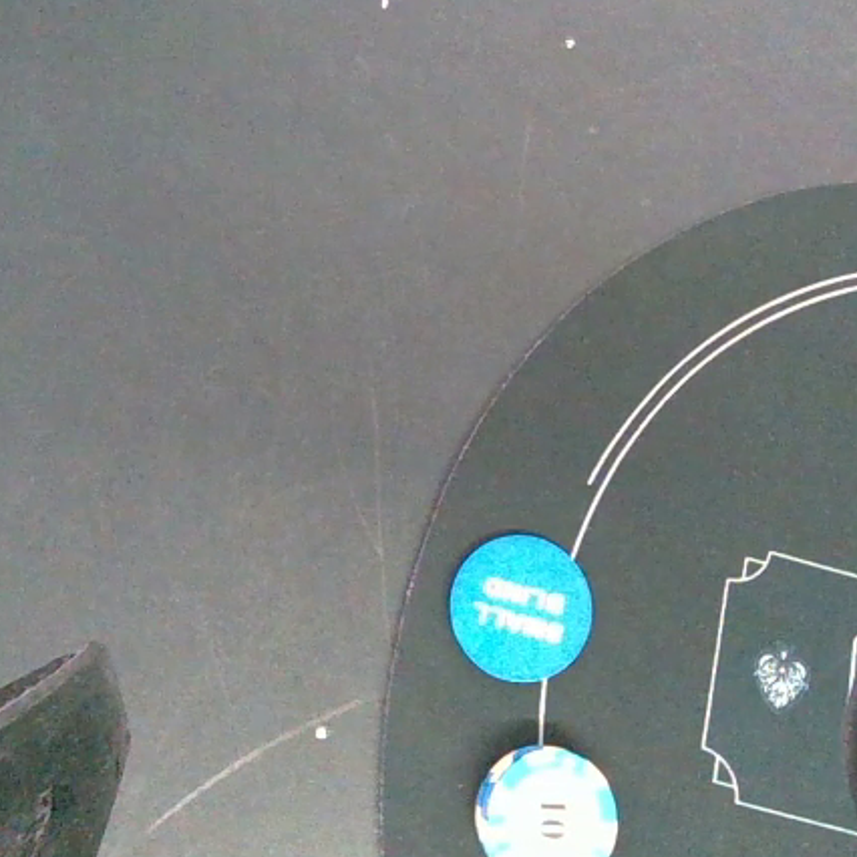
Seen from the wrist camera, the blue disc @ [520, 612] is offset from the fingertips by 0.4 inches right.
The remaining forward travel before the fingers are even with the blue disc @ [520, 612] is 5.5 inches.
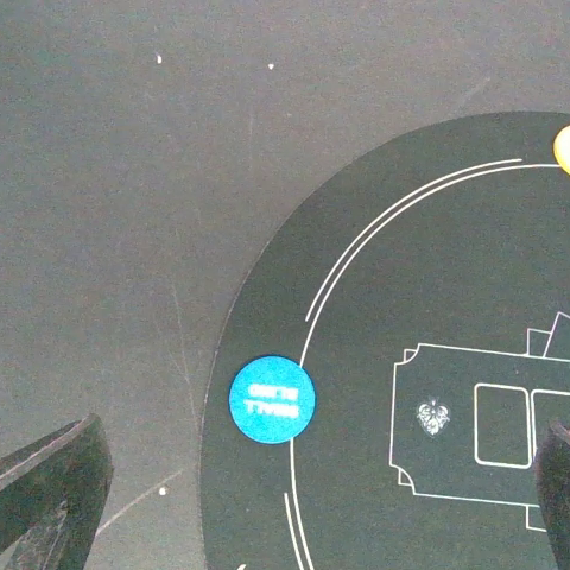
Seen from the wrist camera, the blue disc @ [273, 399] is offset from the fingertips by 1.2 inches left.
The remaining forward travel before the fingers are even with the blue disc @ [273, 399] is 5.5 inches.
